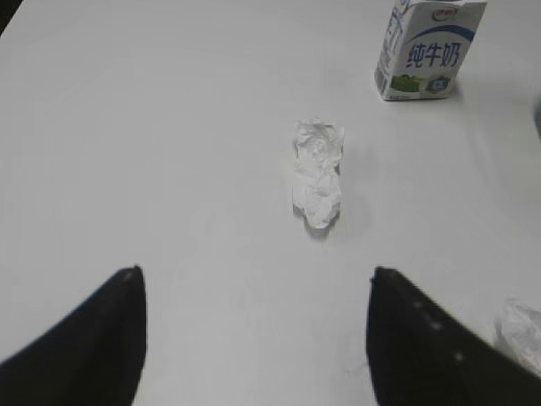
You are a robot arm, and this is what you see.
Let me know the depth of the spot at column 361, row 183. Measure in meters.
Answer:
0.421 m
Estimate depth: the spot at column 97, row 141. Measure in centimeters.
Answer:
43.5 cm
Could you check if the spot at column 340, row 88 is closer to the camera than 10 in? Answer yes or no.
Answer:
no
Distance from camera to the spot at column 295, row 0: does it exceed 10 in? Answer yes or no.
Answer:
yes
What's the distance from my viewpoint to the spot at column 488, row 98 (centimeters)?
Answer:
49.2 cm
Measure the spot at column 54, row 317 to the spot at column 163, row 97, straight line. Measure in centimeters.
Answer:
22.3 cm
